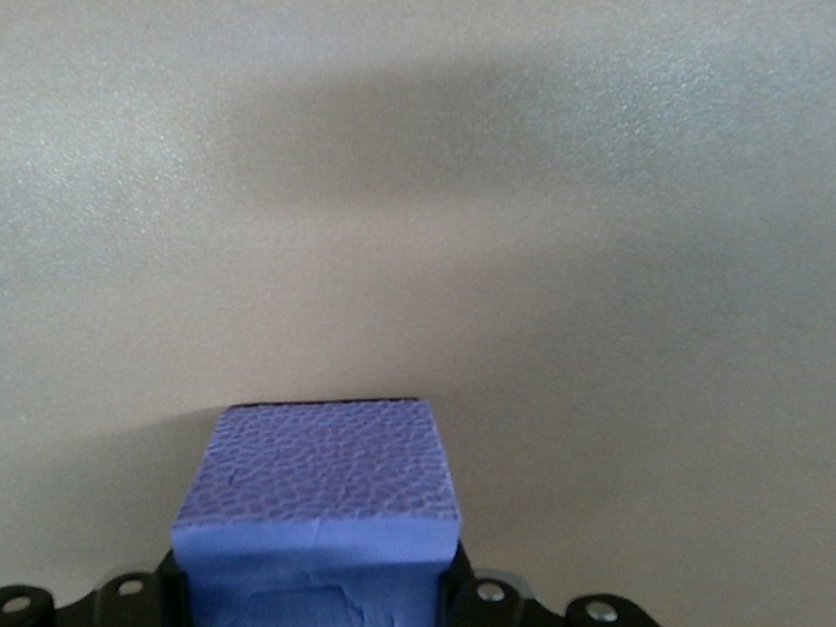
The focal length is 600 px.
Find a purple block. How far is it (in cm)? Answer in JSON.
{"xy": [317, 523], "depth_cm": 12.0}
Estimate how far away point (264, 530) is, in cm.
11.9
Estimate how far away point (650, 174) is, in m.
0.163
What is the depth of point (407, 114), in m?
0.155
